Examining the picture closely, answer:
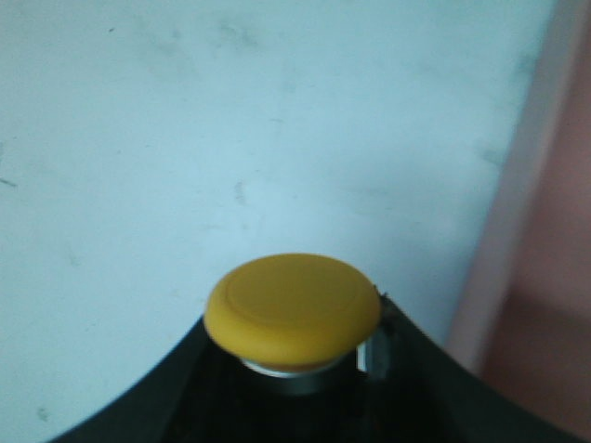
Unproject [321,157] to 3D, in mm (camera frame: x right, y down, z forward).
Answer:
(16, -41, 291)

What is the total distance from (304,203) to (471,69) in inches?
5.03

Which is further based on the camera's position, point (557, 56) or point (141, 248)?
point (141, 248)

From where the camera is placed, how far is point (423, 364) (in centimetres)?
8.2

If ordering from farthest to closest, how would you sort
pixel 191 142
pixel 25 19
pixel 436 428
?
pixel 25 19
pixel 191 142
pixel 436 428

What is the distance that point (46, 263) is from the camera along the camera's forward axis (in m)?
0.332

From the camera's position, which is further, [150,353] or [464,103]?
[150,353]

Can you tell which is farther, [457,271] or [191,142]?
[191,142]

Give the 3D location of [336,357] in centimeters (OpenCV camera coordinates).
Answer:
(0.8, 2.6, 8.7)

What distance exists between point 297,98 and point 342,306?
222mm

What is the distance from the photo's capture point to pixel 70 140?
0.325m

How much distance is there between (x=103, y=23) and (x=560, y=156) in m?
0.305

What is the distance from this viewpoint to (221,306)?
3.71 inches

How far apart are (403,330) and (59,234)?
30.2cm

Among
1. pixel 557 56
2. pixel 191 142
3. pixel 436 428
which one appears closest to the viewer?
pixel 436 428

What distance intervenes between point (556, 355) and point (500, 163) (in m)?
0.113

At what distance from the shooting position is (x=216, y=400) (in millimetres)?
92

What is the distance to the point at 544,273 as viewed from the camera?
263 mm

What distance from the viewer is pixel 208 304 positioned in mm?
98

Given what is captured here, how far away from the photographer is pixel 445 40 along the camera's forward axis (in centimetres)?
27.3

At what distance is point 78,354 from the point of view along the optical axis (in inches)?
12.97

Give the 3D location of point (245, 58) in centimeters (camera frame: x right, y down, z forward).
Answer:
(-3.3, -10.7, 29.8)

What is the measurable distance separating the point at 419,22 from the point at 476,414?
26.0cm
